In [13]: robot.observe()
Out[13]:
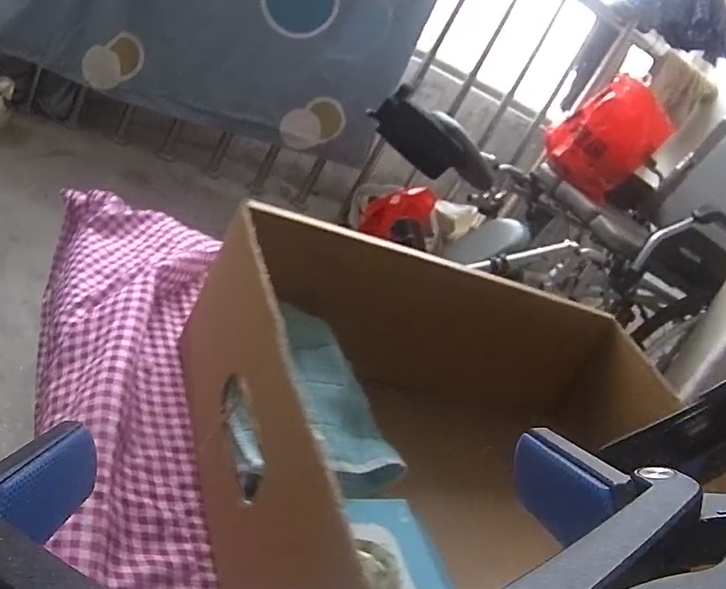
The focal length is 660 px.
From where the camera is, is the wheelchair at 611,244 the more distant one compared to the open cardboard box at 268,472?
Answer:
Yes
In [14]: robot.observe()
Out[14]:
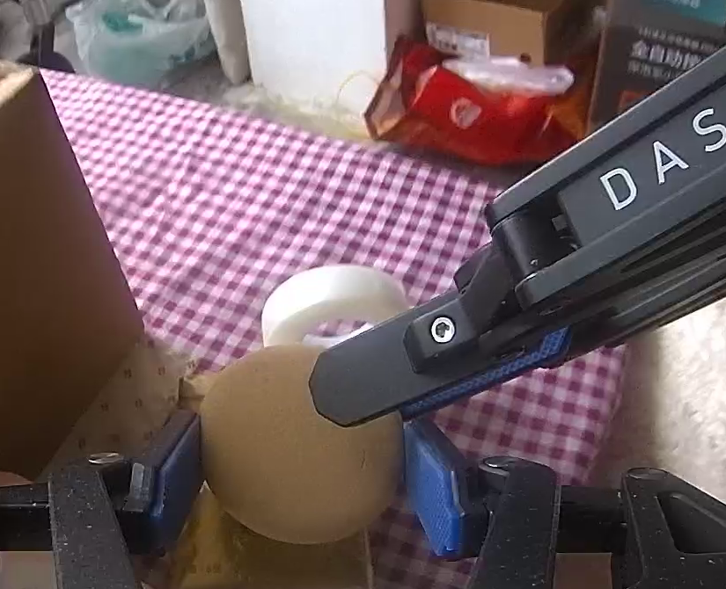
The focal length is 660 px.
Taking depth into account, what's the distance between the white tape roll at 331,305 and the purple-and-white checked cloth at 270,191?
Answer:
Taking depth into account, the white tape roll at 331,305 and the purple-and-white checked cloth at 270,191 are 11.7 cm apart.
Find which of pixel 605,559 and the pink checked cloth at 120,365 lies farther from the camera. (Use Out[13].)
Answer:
Checking pixel 605,559 against the pink checked cloth at 120,365, the farther from the camera turns out to be the pink checked cloth at 120,365.
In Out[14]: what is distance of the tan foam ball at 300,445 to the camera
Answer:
The z-distance from the camera to the tan foam ball at 300,445 is 13.0 cm.
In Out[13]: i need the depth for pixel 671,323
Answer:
The photo places pixel 671,323 at a depth of 139.3 cm.
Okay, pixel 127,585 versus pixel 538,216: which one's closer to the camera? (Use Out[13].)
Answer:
Out of pixel 127,585 and pixel 538,216, closest to the camera is pixel 127,585.
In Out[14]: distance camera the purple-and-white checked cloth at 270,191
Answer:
Measured from the camera, the purple-and-white checked cloth at 270,191 is 29.3 cm away.
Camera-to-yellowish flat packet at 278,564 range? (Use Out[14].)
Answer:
The camera is separated from the yellowish flat packet at 278,564 by 13.9 cm.
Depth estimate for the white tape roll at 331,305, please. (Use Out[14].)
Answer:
Seen from the camera, the white tape roll at 331,305 lies at a depth of 19.2 cm.
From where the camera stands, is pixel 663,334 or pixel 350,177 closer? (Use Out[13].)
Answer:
Pixel 663,334 and pixel 350,177 differ in depth, and the closer of them is pixel 663,334.
